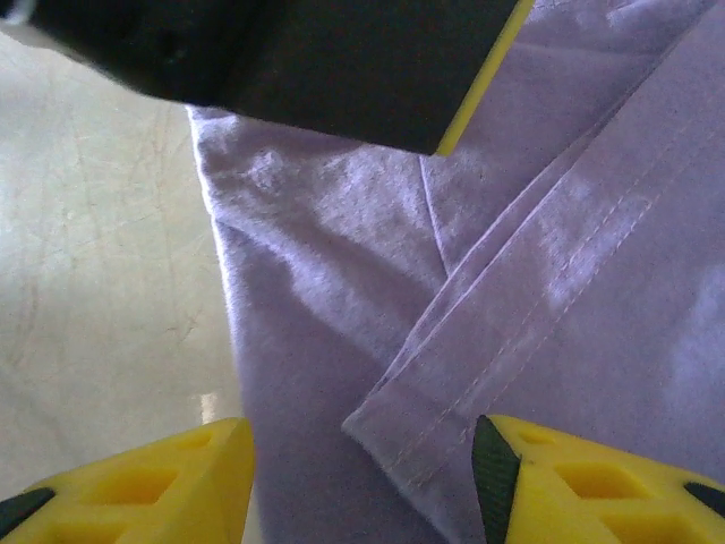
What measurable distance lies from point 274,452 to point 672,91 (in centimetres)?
14.8

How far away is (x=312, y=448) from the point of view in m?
0.118

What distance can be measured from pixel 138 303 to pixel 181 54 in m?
0.104

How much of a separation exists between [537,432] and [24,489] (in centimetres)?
14.0

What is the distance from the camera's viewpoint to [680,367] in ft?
0.350

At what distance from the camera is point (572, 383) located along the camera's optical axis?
111 millimetres

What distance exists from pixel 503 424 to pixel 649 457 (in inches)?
1.73

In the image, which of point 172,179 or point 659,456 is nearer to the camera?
point 659,456

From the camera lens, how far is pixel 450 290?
119mm

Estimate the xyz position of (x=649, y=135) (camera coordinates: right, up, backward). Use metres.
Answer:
(0.080, 0.038, -0.121)

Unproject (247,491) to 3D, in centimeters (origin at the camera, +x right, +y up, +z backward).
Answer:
(-2.2, -4.4, -9.0)

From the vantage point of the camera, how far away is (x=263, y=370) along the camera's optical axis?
12.5cm

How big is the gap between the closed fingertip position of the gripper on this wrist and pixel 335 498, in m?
0.031

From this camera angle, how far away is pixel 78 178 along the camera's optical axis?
15.3cm

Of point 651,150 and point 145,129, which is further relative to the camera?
point 145,129

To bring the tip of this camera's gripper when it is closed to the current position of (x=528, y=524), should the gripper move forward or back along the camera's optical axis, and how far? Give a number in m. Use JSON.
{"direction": "back", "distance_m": 0.027}

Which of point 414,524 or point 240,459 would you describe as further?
point 414,524

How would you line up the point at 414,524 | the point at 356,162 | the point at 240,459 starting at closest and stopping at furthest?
1. the point at 240,459
2. the point at 414,524
3. the point at 356,162

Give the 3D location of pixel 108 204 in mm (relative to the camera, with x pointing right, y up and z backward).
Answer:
(-83, 23, -148)

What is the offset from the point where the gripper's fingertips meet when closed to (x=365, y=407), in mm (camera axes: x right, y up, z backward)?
(1, 0, -24)

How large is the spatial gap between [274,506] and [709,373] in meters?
0.112

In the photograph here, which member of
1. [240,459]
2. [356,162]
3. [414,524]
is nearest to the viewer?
[240,459]

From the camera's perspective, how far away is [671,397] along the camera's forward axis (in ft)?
0.343

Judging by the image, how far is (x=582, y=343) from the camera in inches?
4.43

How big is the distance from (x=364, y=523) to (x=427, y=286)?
63 mm

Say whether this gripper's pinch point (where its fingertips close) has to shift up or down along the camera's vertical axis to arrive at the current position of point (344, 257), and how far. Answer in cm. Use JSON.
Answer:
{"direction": "up", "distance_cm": 4.0}

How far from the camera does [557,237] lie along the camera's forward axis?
11.6 centimetres
